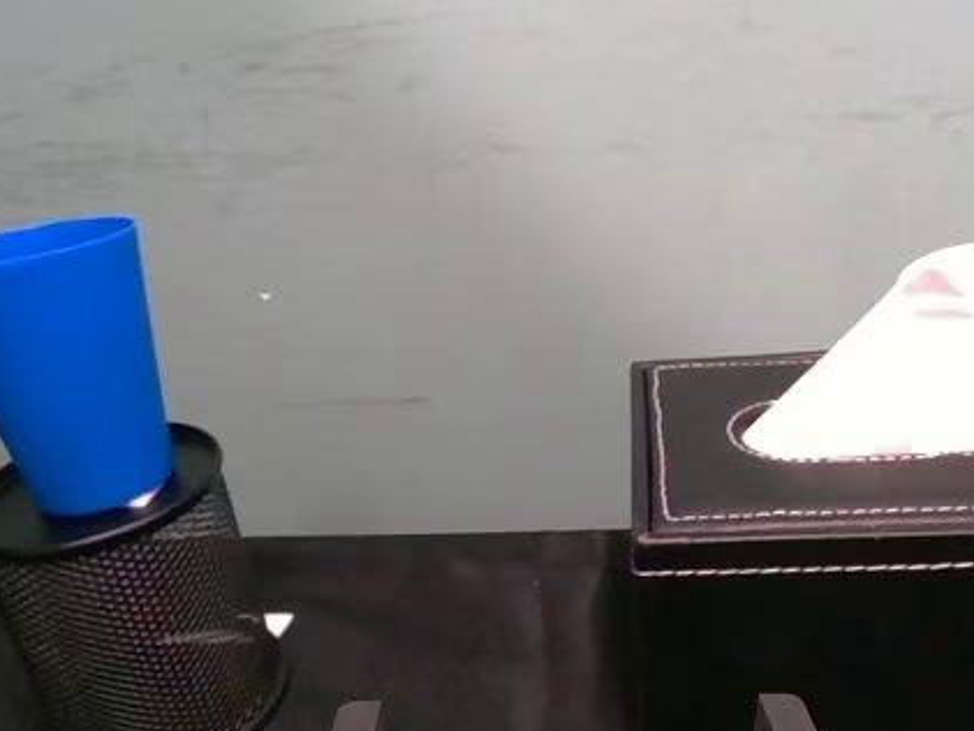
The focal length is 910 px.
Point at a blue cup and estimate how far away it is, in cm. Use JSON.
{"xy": [38, 306], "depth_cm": 24.7}
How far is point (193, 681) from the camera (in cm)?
29.7
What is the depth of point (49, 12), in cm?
61.1
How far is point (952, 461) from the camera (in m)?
0.27
